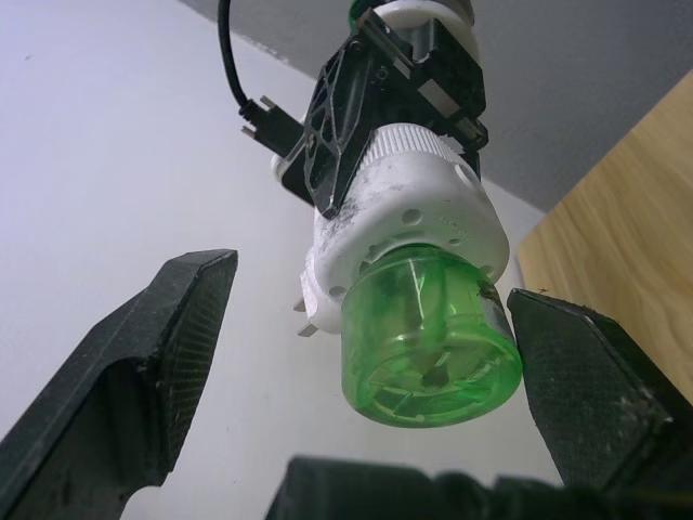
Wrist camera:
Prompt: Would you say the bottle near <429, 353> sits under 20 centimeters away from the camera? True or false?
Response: true

